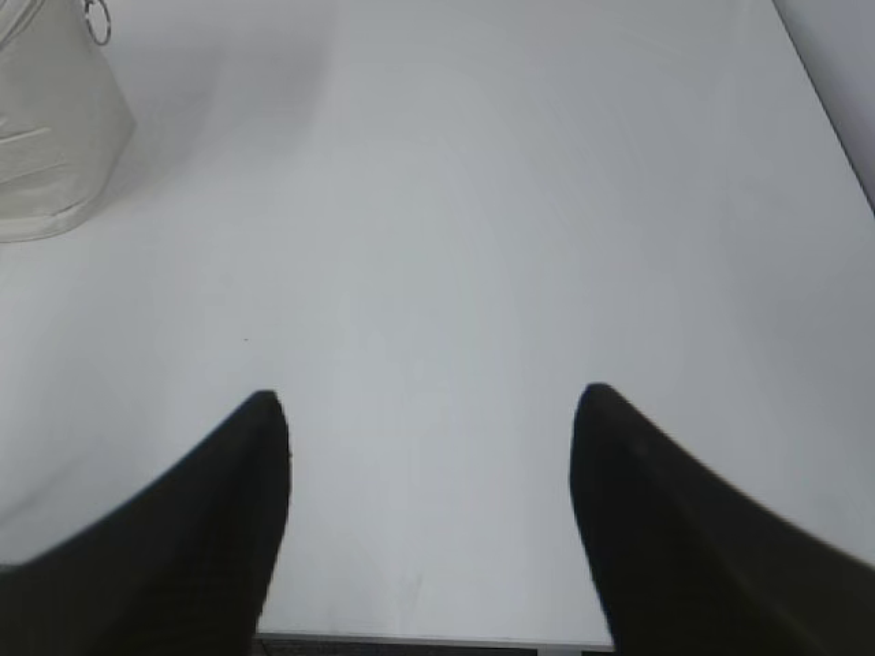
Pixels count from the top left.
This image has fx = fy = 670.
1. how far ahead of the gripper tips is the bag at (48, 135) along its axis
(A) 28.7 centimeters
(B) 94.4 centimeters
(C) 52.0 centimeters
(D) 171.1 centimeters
(A) 28.7 centimeters
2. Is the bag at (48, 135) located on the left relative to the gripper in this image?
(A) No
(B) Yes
(B) Yes
